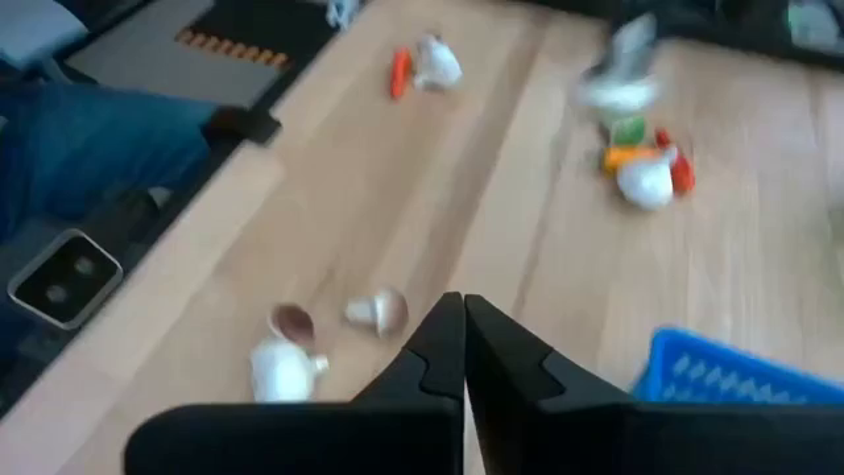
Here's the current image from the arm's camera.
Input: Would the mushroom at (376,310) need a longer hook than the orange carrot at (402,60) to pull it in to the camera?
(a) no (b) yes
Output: a
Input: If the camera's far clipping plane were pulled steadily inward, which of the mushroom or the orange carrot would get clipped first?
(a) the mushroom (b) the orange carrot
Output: b
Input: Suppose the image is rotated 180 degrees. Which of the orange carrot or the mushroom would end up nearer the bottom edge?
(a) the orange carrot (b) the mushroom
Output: a
